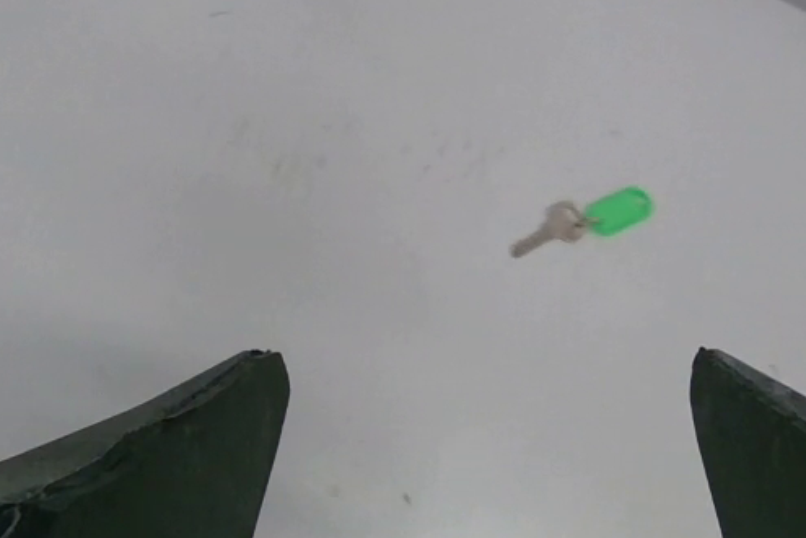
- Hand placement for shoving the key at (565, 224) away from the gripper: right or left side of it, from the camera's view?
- left
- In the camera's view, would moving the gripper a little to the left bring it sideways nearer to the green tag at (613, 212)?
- no
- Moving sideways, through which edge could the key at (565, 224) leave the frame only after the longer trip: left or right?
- left
